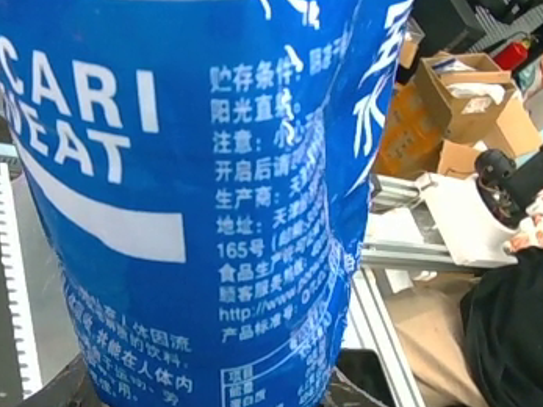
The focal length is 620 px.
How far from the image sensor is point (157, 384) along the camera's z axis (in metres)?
0.07

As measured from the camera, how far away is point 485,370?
35.48 inches

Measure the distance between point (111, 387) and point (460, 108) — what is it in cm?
246.4

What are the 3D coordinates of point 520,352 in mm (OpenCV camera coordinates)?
(355, 215, 897)

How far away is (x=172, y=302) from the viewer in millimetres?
67

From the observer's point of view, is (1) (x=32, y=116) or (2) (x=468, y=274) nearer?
(1) (x=32, y=116)

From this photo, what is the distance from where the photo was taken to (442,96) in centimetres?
240.8

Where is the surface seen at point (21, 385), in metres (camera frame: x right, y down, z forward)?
(-0.190, 0.138, 0.438)

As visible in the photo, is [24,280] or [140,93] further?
[24,280]

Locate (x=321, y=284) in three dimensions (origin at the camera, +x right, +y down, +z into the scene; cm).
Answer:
(0.6, 1.0, 7.6)

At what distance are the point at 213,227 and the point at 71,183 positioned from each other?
0.051 ft

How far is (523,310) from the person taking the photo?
0.92 meters

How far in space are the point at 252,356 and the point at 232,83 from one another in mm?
35

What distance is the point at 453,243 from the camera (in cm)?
92.1

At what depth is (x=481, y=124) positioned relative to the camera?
2539 mm

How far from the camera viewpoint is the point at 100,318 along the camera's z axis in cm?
7.3

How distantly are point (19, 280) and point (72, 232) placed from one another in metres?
0.47

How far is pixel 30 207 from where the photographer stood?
53.9cm

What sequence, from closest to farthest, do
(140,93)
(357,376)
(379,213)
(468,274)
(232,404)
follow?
(140,93) < (232,404) < (357,376) < (379,213) < (468,274)

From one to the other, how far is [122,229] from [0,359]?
0.44 meters

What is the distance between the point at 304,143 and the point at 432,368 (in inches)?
34.47

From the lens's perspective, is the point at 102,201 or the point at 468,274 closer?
the point at 102,201

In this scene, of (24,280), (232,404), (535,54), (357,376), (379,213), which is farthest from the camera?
(535,54)
